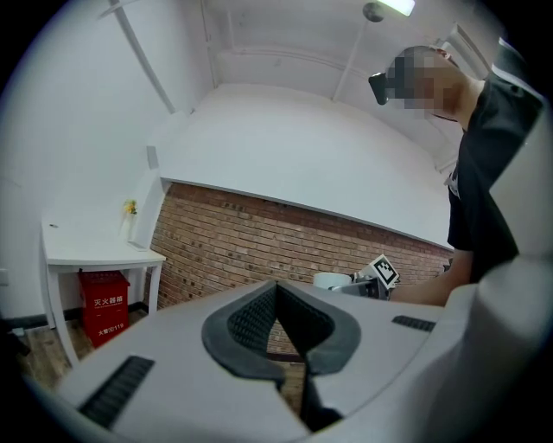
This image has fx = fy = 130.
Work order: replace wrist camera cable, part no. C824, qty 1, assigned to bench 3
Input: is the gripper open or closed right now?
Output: The gripper is open, with a gap between its jaws.
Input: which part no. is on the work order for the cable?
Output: C824
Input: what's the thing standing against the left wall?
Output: A white table
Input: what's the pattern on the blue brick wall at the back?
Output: The bricks are brown, laid in rows
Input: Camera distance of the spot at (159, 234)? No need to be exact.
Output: 1029 millimeters
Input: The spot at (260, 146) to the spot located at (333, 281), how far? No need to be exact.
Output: 1203 millimeters
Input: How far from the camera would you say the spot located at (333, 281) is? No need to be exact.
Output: 218 millimeters
